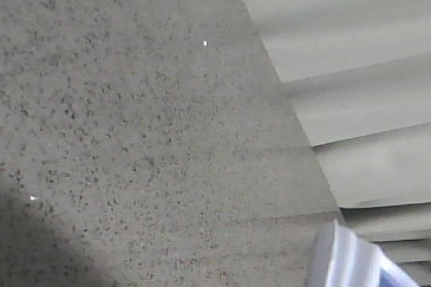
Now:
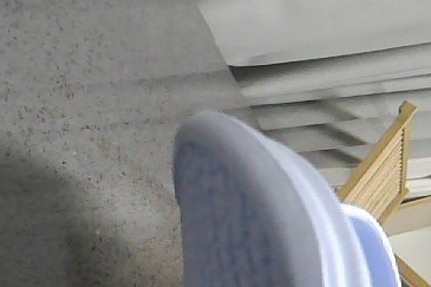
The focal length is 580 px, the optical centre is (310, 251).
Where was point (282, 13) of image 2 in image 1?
[394, 165]
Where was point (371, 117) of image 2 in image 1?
out of view
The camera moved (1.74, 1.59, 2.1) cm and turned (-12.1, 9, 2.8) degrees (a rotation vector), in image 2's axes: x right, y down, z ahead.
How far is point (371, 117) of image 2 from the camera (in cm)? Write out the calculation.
Match in image 1: out of view, so can't triangulate
Depth ≈ 112.4 cm
